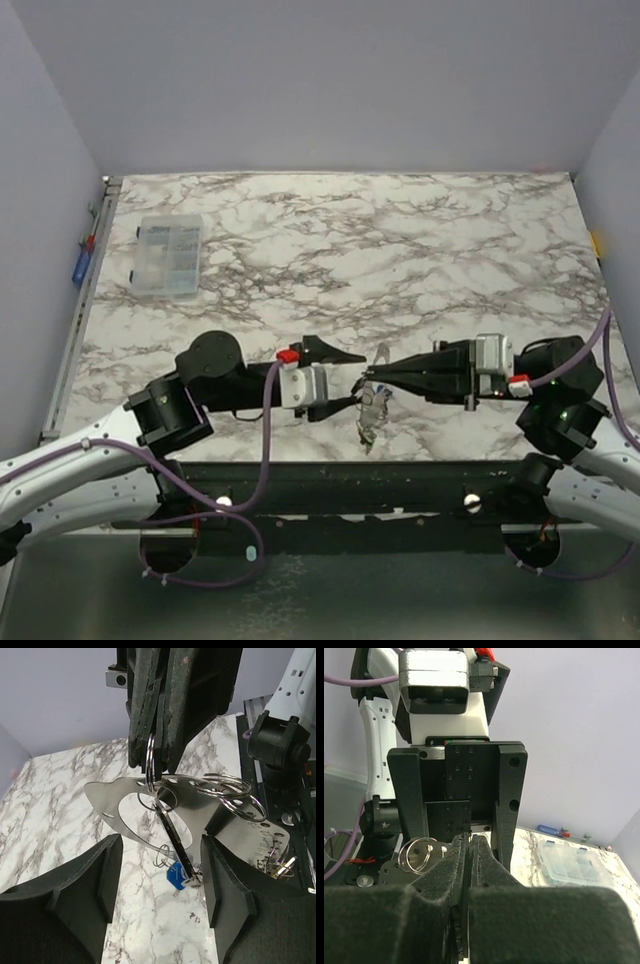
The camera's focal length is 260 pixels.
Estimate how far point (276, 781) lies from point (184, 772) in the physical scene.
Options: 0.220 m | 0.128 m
0.220 m
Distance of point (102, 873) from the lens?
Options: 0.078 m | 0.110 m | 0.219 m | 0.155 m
0.110 m
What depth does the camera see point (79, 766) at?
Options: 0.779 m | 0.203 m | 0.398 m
0.779 m
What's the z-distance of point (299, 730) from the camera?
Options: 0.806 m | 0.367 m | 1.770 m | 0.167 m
0.367 m
